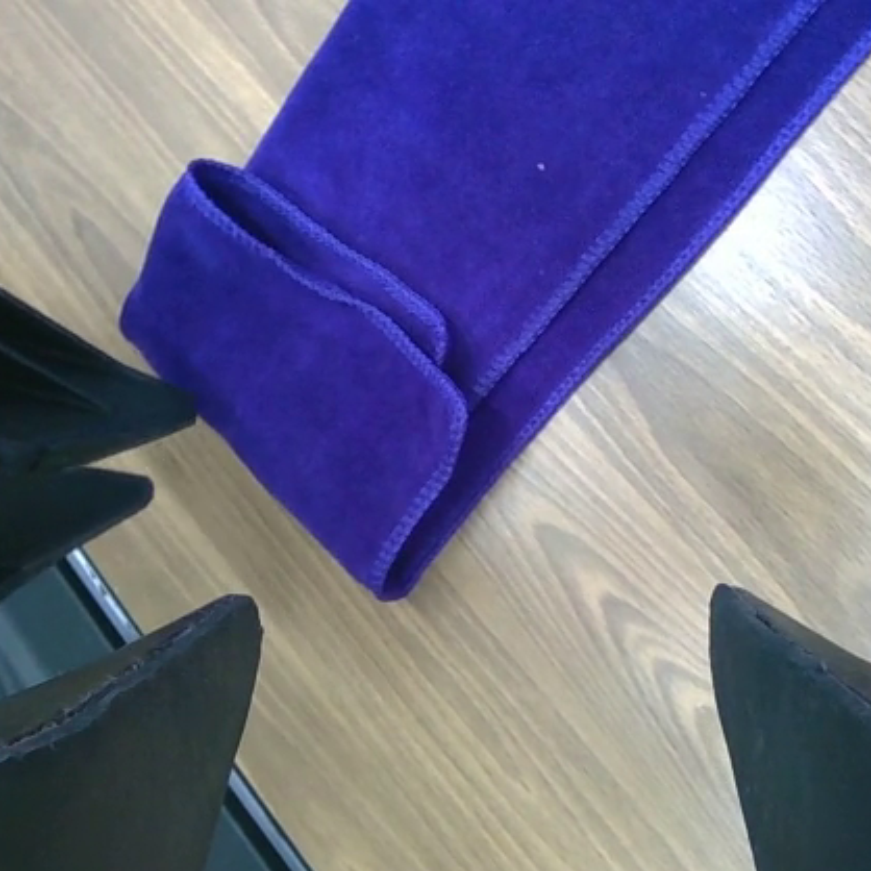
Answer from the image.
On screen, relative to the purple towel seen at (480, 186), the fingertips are lower.
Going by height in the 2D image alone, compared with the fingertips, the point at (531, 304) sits higher.
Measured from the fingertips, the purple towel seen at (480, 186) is 193 mm away.
